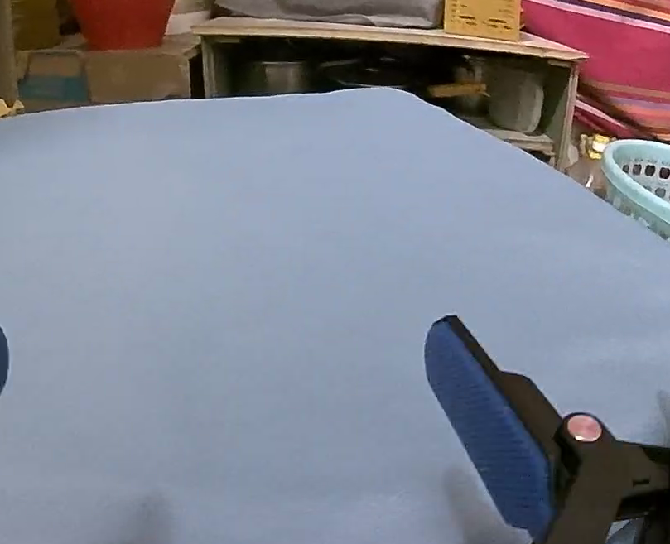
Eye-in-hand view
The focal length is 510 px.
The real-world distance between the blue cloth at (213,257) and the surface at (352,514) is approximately 0.184 m.
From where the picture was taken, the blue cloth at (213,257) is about 0.302 m away.
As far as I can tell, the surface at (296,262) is 0.307 m from the camera.
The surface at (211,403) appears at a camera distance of 0.207 m.
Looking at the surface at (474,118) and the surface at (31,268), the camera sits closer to the surface at (31,268).
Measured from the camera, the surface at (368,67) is 1.004 m away.
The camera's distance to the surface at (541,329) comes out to 0.260 m.
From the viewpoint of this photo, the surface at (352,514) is 0.169 m away.
